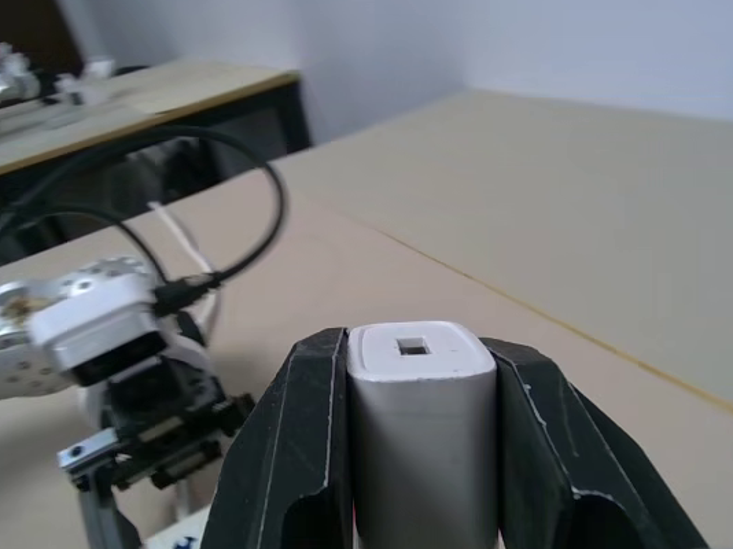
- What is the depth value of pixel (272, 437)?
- approx. 6.4 cm
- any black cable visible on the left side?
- Yes, a black cable loops across the left side.
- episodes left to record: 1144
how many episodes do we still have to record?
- There are 1144 episodes left to record.
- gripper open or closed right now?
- Closed on a white object
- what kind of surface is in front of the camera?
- It's a plain, pale beige tabletop with a thin yellowish line across it.
